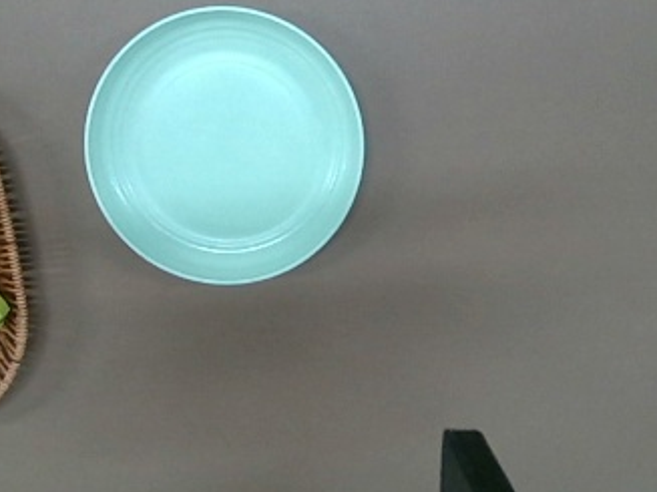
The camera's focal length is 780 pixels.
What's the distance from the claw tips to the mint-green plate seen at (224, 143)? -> 16 inches.
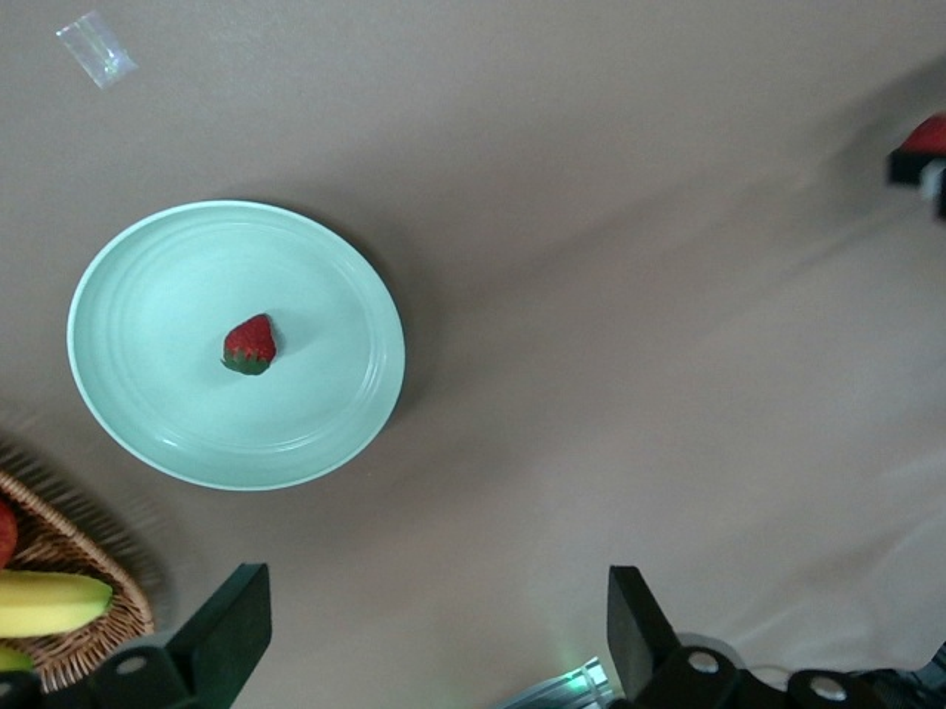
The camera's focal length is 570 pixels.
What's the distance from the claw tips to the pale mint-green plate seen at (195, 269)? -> 11 inches.
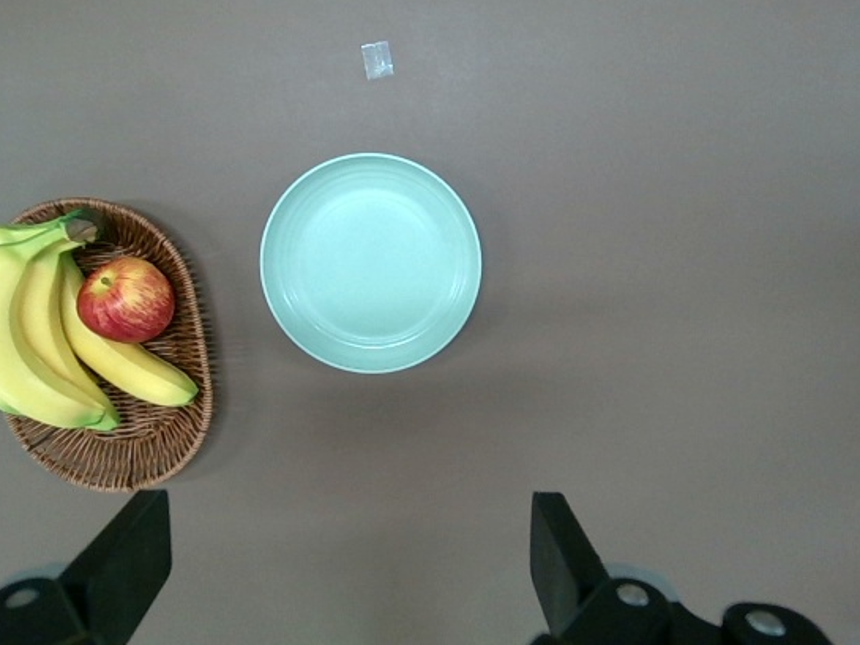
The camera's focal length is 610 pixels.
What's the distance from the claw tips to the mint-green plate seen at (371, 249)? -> 16 inches.
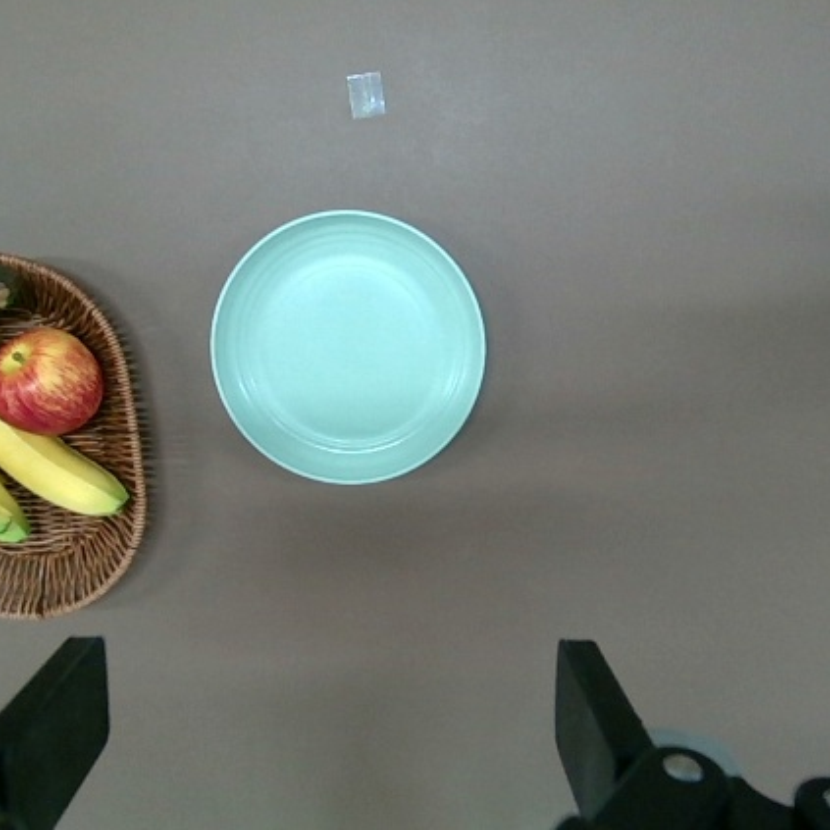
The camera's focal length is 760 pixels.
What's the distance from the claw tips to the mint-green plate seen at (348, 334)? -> 16 inches.
